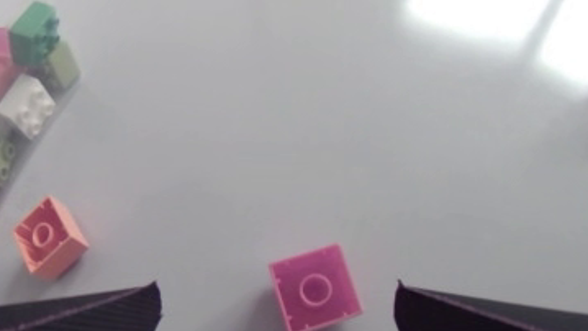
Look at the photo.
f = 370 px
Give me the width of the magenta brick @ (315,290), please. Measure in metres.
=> approximately 0.032 m
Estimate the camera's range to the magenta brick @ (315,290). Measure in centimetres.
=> approximately 15.1 cm
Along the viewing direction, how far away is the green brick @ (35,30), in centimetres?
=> approximately 17.5 cm
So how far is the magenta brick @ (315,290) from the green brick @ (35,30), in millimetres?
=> approximately 217 mm
